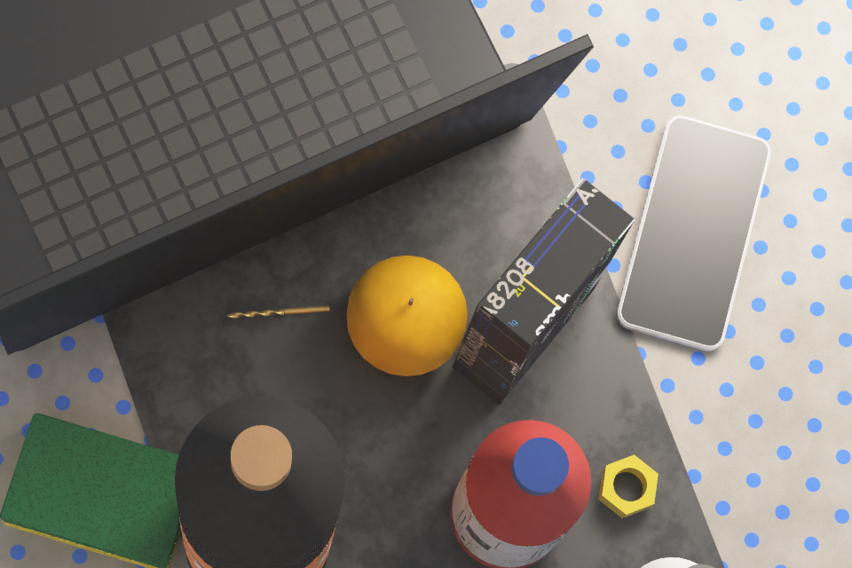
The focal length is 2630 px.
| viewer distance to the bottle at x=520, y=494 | 144 cm. |
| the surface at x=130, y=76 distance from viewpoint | 163 cm. |
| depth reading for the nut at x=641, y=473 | 160 cm. |
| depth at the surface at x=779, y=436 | 162 cm. |
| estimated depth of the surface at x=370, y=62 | 165 cm. |
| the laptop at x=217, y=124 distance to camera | 163 cm. |
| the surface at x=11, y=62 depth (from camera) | 163 cm. |
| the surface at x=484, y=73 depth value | 165 cm. |
